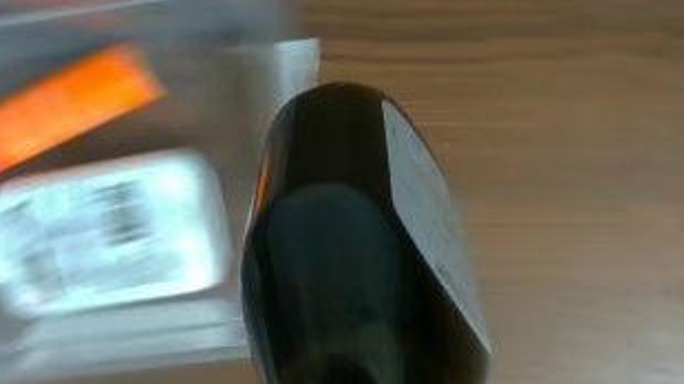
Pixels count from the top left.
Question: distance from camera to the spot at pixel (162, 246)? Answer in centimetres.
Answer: Approximately 30.3 cm.

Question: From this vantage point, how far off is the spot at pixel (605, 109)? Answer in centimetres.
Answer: That's 31.6 cm.

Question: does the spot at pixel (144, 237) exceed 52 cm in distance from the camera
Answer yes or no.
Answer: No.

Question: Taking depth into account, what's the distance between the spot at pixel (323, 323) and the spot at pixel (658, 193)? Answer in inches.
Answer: About 10.4 in.

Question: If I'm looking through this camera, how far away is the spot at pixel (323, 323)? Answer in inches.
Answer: I'd say 3.7 in.

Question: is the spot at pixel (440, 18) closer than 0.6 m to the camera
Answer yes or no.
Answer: Yes.

